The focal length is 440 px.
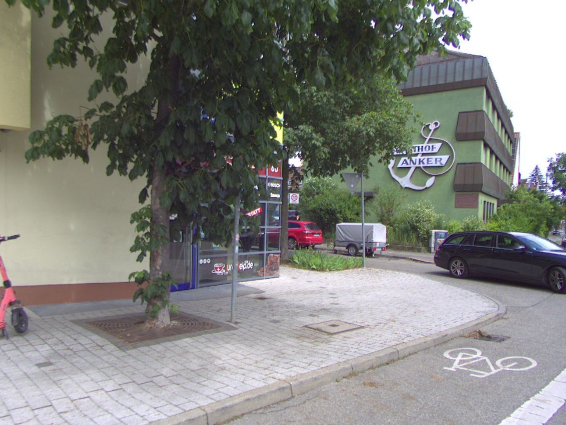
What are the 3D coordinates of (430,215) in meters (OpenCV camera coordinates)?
(7.67, 0.17, 23.93)

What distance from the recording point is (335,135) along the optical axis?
14.7 m

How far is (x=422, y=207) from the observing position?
2399 centimetres

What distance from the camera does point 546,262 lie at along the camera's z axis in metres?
12.0

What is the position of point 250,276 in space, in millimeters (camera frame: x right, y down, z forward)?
(-857, 1601, 11210)

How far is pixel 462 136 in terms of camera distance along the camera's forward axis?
26.6 metres

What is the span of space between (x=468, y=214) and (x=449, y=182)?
2.05 metres

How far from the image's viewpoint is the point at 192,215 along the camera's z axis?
660cm

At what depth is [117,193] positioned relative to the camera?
8030 mm

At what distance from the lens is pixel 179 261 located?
12.4 meters

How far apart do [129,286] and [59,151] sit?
3171 mm

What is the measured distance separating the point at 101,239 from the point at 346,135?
8815mm

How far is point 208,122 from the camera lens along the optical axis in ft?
16.5

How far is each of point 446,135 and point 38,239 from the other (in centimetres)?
2475

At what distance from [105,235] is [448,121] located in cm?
2382

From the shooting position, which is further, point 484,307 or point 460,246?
point 460,246

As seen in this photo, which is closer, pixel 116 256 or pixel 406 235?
pixel 116 256

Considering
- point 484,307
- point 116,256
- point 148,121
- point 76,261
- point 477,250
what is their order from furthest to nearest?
point 477,250 → point 484,307 → point 116,256 → point 76,261 → point 148,121

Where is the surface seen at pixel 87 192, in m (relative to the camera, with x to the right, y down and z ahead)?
(-3.56, -0.36, 7.61)

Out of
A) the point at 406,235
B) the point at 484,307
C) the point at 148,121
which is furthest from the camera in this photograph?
the point at 406,235

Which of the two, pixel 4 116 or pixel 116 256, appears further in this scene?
pixel 116 256

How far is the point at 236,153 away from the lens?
18.2 feet

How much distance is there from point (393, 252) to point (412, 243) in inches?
96.4
